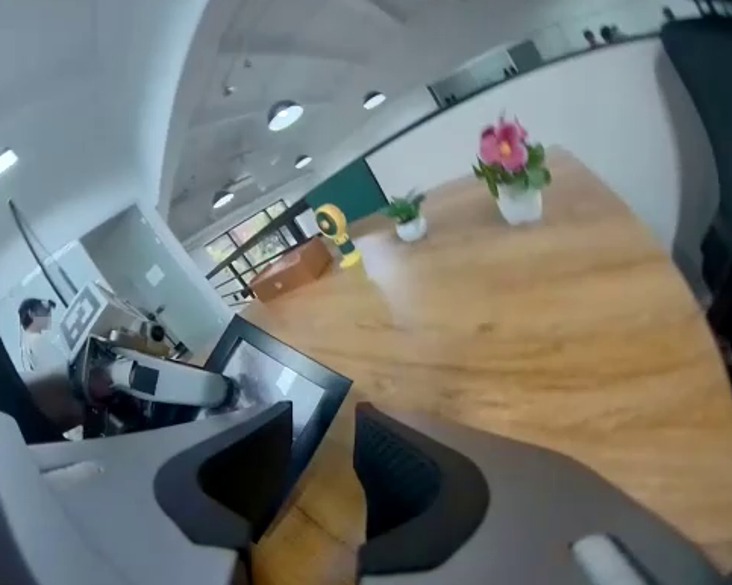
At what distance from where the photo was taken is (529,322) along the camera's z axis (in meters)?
0.20

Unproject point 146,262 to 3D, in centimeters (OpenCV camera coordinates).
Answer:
(-289.3, -41.0, 222.3)

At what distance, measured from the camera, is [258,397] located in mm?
147

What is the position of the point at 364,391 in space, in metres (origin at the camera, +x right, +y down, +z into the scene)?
(0.000, 0.102, 0.227)

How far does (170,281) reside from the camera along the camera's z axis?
2.42m

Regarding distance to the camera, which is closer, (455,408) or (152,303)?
(455,408)

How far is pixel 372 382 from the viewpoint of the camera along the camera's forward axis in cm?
23.2

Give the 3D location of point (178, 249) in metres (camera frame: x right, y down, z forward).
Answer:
(-2.426, -0.582, 2.376)

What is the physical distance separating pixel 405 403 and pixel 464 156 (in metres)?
0.73

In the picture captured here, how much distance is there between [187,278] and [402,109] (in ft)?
18.19

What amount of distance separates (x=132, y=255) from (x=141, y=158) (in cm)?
129.5

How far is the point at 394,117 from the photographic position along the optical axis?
4.63 metres

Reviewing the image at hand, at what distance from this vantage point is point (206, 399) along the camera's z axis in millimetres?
127

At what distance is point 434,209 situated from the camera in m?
0.56

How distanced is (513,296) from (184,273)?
3401 mm

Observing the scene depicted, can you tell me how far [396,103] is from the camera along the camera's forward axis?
4466 millimetres

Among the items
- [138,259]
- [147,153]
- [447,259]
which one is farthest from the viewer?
[138,259]

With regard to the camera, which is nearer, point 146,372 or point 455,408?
point 146,372

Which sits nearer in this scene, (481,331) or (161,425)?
(161,425)

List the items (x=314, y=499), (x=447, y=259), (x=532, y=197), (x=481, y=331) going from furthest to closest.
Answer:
(x=447, y=259) → (x=532, y=197) → (x=481, y=331) → (x=314, y=499)

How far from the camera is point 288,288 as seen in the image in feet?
2.05

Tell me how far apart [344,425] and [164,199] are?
133.44 inches

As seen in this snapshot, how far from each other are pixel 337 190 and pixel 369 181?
0.18m
